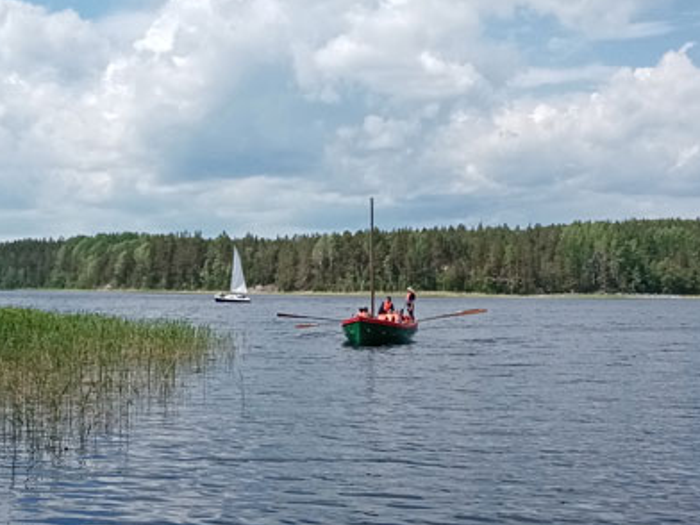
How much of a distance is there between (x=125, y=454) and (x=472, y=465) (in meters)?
6.55

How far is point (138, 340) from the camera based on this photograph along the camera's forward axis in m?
36.8

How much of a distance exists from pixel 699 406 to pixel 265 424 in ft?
42.5

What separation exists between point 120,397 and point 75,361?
114 inches

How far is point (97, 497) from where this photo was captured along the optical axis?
15576mm

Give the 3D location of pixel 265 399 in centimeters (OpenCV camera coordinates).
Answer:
(-246, 395, 3003)

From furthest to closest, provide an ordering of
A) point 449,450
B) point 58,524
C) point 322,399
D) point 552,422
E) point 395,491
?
point 322,399 > point 552,422 > point 449,450 > point 395,491 > point 58,524

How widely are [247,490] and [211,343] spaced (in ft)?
96.0

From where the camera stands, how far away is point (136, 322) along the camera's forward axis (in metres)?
43.1

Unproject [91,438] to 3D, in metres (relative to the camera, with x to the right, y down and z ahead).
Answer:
(-5.41, 3.69, 21.50)

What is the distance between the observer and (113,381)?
30066 mm

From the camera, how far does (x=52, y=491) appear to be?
1587cm

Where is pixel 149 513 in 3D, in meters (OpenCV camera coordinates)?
(-2.84, 3.54, 14.51)

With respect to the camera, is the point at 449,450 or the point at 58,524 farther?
the point at 449,450

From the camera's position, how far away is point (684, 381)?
125 ft

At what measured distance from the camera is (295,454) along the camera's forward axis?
20.4 metres

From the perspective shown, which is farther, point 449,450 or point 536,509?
point 449,450

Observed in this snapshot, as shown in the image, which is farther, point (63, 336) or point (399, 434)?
point (63, 336)

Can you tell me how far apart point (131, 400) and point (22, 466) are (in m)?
9.79

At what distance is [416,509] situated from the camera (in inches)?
598

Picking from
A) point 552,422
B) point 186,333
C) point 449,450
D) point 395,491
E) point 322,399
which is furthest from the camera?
point 186,333

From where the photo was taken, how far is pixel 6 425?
72.9 ft

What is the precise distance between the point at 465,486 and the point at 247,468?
3968 mm
